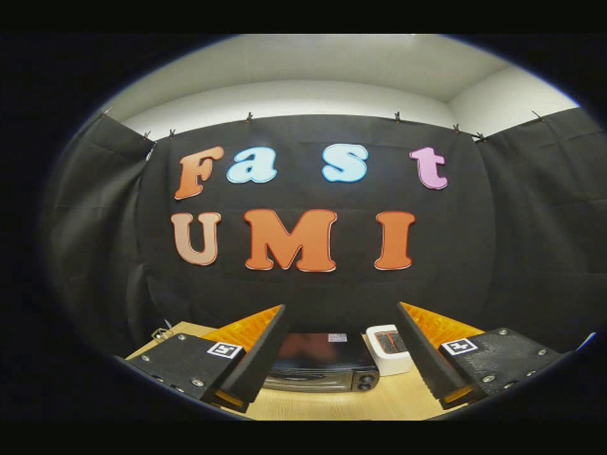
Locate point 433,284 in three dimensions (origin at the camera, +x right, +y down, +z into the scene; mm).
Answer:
(614, 314, 817)

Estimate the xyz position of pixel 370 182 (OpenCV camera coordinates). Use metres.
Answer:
(0.302, -0.243, 0.896)

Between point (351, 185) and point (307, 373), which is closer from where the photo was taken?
point (307, 373)

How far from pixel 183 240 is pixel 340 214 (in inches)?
33.09

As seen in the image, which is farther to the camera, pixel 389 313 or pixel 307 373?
pixel 389 313

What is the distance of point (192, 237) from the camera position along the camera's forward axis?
3.228ft

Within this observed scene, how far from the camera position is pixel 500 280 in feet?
2.36

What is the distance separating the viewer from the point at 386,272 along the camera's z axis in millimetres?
851

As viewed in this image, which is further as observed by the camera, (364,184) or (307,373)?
(364,184)

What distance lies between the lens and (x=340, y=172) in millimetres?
919

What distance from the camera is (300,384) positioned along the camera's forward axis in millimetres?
374

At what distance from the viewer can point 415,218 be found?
856mm

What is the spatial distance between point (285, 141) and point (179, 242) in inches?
32.53

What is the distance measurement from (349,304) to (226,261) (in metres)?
0.62

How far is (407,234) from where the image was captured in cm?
85.4

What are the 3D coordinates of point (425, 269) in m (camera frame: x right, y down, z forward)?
(0.567, 0.226, 0.829)

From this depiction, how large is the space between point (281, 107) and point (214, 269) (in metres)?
1.46

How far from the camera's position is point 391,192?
0.88 metres

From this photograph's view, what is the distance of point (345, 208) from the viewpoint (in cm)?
89.6

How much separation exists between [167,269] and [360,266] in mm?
1075

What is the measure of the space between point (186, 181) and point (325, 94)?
4.464 feet
